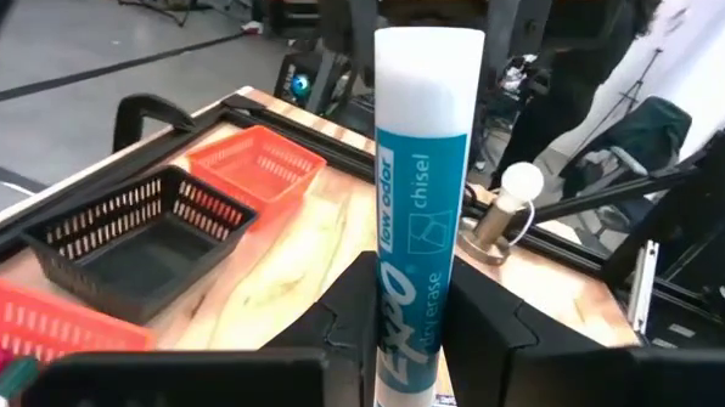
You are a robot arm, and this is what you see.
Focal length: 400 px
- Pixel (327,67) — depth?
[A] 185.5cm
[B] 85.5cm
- A
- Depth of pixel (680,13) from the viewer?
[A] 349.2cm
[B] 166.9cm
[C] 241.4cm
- A
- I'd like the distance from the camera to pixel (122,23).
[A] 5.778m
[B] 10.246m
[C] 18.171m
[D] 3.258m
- D
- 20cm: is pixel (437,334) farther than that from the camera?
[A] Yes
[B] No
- B
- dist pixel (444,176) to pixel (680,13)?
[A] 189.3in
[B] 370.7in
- A
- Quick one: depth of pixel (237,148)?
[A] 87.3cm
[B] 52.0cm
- B
